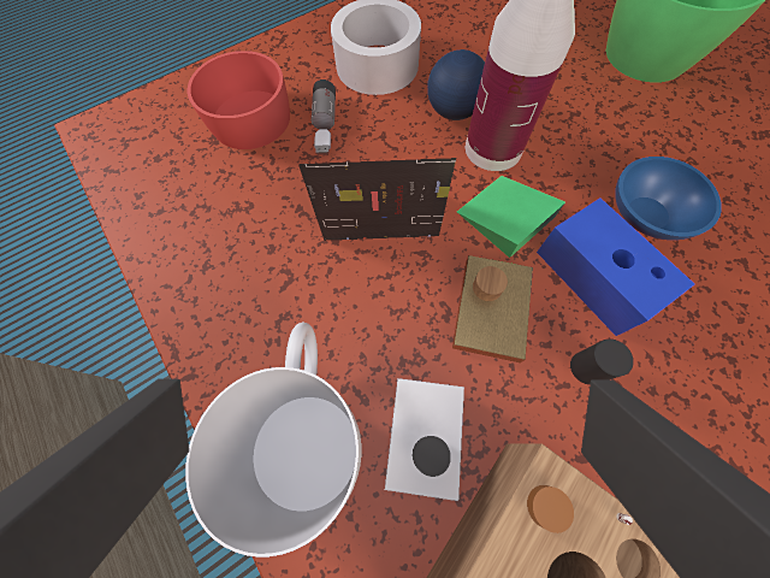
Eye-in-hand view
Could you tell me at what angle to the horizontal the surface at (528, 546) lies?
0 deg.
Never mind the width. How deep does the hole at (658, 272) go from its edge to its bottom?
1.0 cm.
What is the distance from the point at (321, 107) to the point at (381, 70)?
8.2 cm.
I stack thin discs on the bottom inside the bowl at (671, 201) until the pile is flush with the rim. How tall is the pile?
3.0 cm.
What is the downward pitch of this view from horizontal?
67 deg.
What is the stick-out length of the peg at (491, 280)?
1.6 cm.
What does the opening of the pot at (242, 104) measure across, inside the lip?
9.3 cm.
